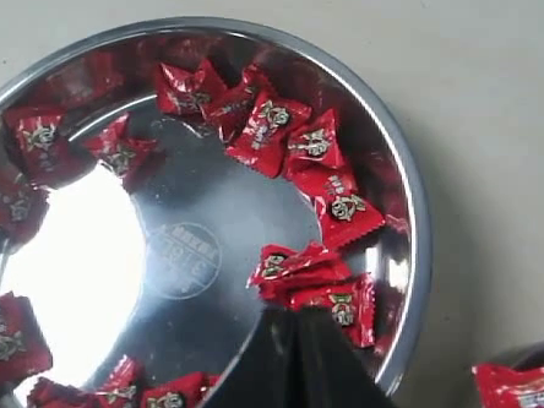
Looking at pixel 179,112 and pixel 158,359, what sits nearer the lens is pixel 158,359.
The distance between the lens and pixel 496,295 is twenty-seven centimetres.
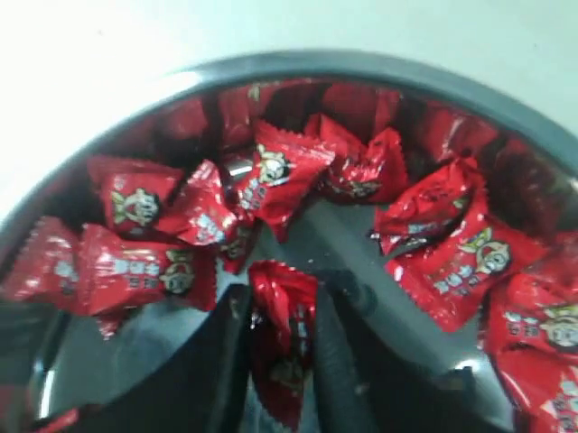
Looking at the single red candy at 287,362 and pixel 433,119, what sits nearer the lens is the single red candy at 287,362.
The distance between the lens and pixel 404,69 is thirteen centimetres.
